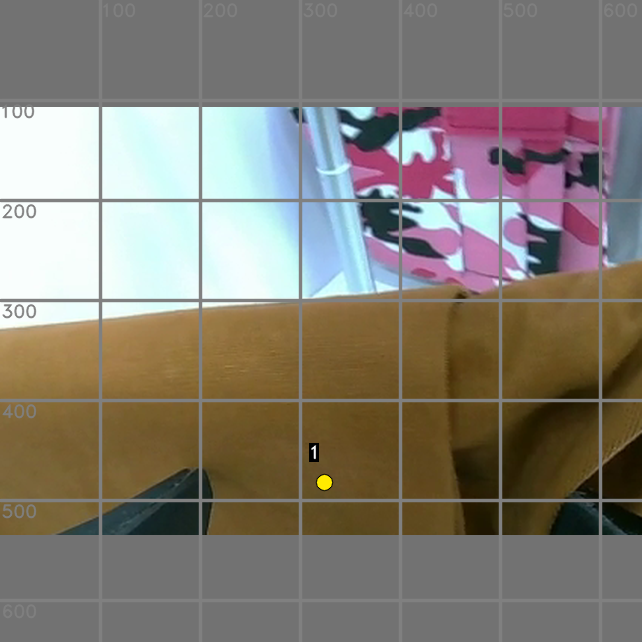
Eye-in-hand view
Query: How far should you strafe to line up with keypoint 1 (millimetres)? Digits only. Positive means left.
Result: 9
